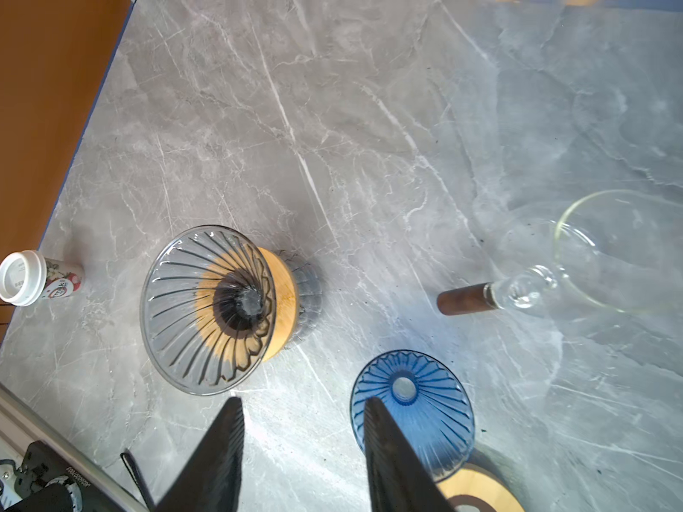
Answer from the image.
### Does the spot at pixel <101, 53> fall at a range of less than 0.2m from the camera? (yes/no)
No

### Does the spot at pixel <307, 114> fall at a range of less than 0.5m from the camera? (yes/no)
Yes

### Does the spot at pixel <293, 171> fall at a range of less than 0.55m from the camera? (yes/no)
Yes

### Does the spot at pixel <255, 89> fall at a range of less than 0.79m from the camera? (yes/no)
Yes

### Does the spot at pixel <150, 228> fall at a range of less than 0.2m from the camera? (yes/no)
No

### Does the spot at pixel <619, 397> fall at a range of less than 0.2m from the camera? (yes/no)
No

